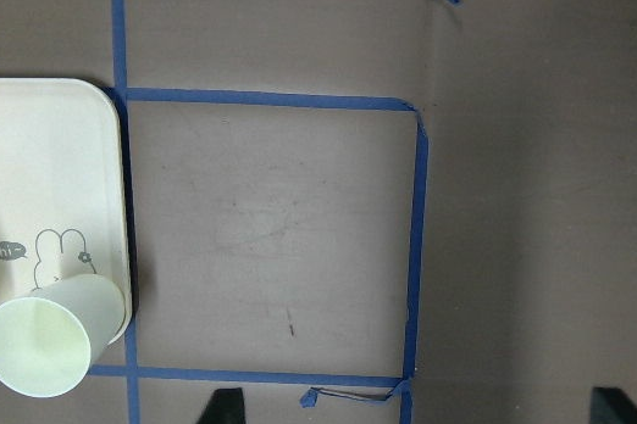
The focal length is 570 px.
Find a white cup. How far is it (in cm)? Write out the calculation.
Pixel: (46, 336)
Endpoints: (39, 288), (76, 384)
Apparent span = sqrt((76 - 39)^2 + (384 - 288)^2) = 103 px
Real span: about 7.4 cm
Distance from the camera = focal length * real span / apparent span = 570 * 7.4 / 103 = 41.0 cm
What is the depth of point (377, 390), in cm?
49.2
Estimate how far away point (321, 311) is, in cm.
47.9
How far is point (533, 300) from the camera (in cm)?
47.6
